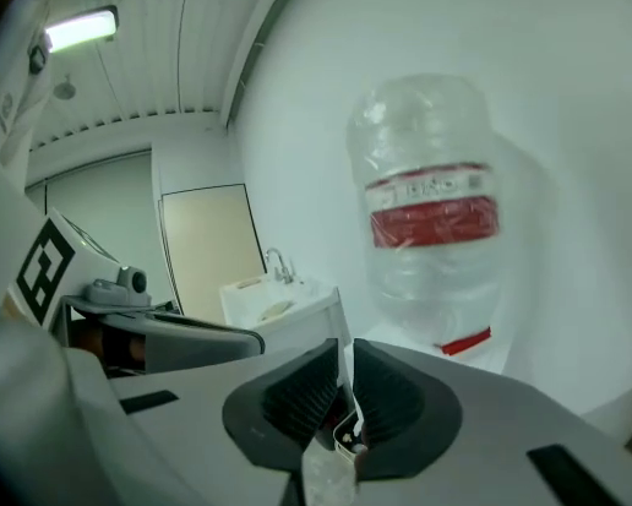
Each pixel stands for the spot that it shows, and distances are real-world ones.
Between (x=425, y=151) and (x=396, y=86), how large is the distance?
11.4 cm

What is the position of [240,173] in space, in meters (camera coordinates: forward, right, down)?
(1.977, -0.875, -0.893)

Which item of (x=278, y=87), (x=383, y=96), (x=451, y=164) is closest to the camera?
(x=451, y=164)

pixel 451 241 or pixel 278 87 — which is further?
pixel 278 87

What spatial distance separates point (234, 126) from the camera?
192.9 centimetres

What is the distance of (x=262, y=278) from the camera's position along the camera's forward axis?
61.27 inches

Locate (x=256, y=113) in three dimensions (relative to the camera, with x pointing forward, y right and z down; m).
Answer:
(1.269, -0.511, -1.110)

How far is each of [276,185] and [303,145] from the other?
42.0 centimetres

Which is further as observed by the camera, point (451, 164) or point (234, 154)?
point (234, 154)

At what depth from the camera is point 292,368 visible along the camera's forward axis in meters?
0.07

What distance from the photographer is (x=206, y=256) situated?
5.381 ft

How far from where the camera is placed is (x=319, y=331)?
866 mm

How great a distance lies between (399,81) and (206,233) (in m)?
1.89

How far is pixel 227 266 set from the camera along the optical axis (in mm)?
1716

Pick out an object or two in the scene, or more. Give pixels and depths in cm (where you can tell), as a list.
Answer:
- strip light (79, 30)
- plain door (210, 243): 167.2 cm
- slatted ceiling (135, 71)

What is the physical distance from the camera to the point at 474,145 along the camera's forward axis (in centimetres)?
16.4

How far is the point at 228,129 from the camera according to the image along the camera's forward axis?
6.591 ft

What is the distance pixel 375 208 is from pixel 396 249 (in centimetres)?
6.6
